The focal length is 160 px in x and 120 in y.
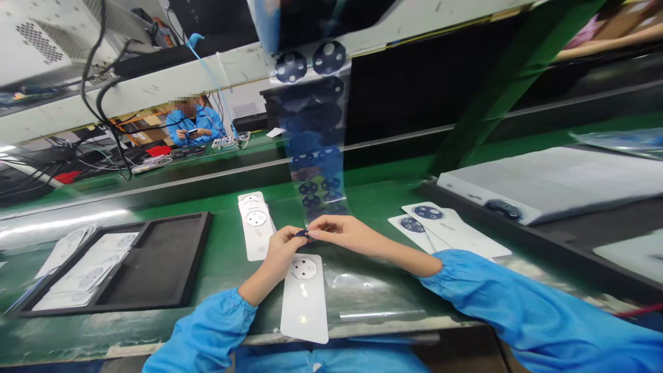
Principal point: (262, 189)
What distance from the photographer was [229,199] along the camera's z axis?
2.026 ft

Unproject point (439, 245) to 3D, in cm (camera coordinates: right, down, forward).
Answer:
(35.4, 15.0, 33.0)

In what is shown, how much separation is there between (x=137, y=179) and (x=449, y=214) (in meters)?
1.55

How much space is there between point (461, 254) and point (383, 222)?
149mm

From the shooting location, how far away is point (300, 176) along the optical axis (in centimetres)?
40.5

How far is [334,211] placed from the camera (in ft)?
1.43

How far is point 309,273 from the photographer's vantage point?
1.110 ft

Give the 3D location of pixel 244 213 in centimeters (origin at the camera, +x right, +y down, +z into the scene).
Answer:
(-5.0, 8.8, 45.8)

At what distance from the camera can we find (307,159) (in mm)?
377

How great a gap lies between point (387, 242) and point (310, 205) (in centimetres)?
20.2

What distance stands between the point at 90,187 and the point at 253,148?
1.17m

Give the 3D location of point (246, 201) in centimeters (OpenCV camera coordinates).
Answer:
(-4.9, 4.7, 48.6)

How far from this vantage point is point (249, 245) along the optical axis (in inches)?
16.19

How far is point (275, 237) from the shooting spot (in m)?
0.33

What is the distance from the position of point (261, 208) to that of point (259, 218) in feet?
0.12

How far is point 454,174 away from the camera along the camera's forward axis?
1.263ft

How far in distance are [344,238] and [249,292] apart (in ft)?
0.65

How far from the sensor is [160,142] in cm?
149.3
